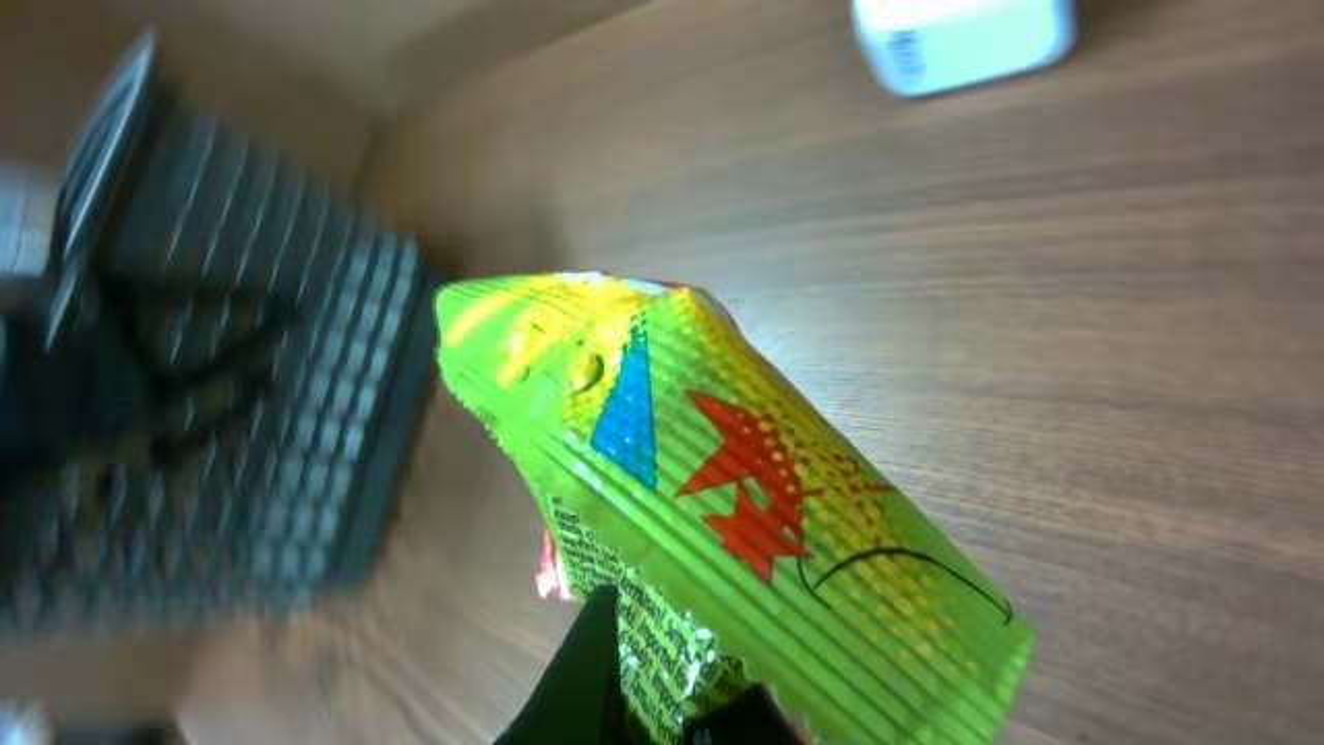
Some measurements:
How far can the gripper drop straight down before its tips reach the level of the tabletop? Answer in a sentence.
The drop is 0.245 m.
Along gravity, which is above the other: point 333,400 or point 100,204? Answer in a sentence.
It's point 100,204.
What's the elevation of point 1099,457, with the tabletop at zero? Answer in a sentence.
It's 0.000 m up.
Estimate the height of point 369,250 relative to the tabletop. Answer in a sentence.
Its height is 0.091 m.
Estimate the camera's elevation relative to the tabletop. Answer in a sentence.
It's 0.323 m up.
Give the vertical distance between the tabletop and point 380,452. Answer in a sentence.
It's 0.025 m up.
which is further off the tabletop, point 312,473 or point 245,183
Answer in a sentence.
Point 245,183 is higher.
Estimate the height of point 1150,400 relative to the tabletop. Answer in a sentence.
It's 0.000 m up.
